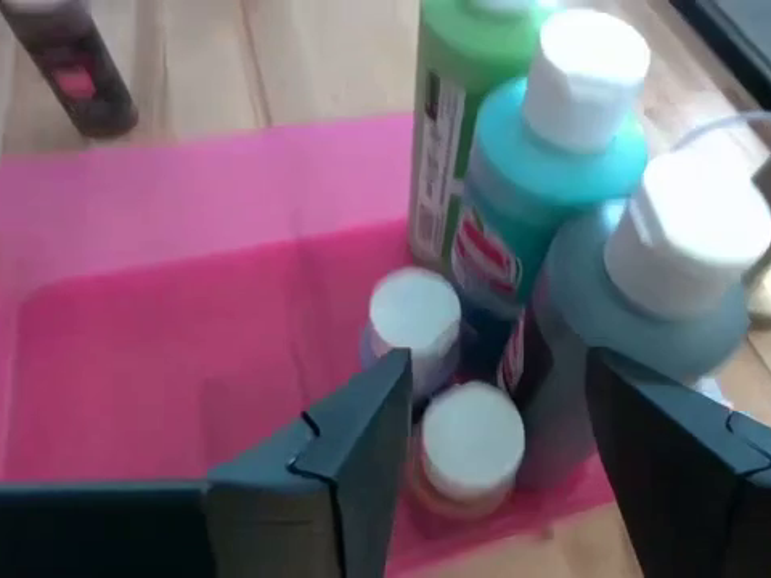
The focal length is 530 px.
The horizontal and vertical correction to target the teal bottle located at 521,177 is 0.5 centimetres right and 3.4 centimetres up.
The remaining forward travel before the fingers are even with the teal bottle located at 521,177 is 4.3 centimetres.
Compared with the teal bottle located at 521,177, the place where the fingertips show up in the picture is lower.
